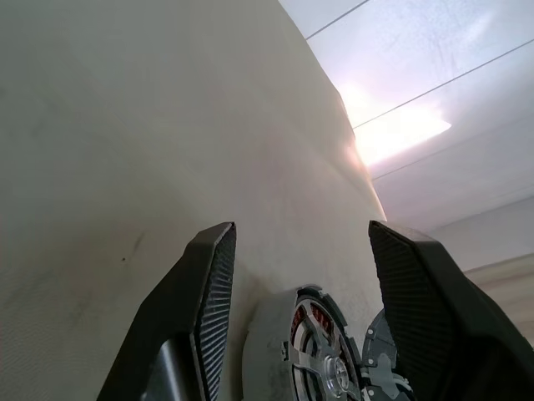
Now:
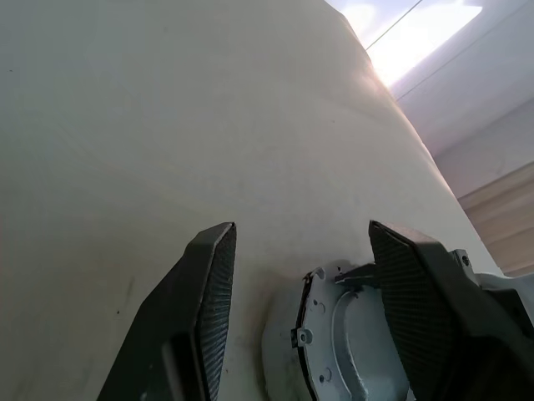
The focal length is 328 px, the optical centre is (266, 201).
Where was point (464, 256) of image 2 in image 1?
hidden
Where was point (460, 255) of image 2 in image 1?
hidden
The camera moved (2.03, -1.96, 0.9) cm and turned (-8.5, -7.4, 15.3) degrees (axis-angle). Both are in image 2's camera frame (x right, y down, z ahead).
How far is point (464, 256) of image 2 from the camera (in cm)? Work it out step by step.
In image 1: hidden, so can't triangulate
Depth by eye ≈ 17.3 cm
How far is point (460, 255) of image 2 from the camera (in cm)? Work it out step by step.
In image 1: hidden, so can't triangulate
Depth by eye ≈ 17.0 cm
